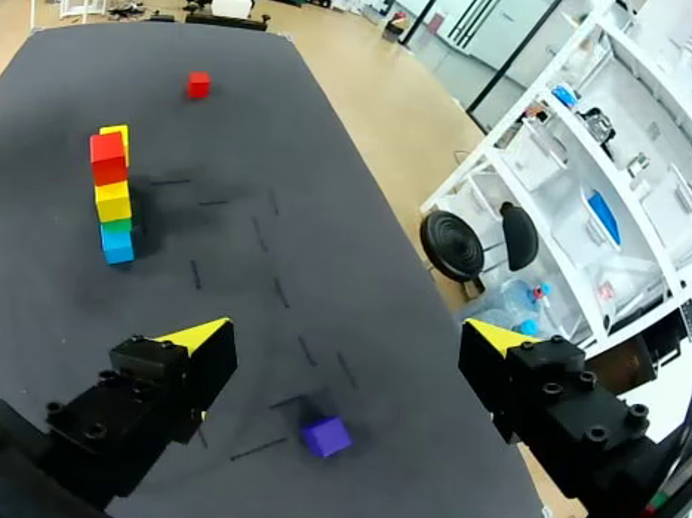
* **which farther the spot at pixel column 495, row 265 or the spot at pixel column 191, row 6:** The spot at pixel column 191, row 6.
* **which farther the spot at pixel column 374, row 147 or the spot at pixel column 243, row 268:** The spot at pixel column 374, row 147.
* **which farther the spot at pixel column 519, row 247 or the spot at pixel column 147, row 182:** The spot at pixel column 519, row 247.
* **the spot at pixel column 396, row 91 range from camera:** 235.8 cm.
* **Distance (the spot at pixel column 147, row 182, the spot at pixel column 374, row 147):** 166.7 cm.
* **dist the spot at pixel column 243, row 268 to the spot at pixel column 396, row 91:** 254.3 cm.
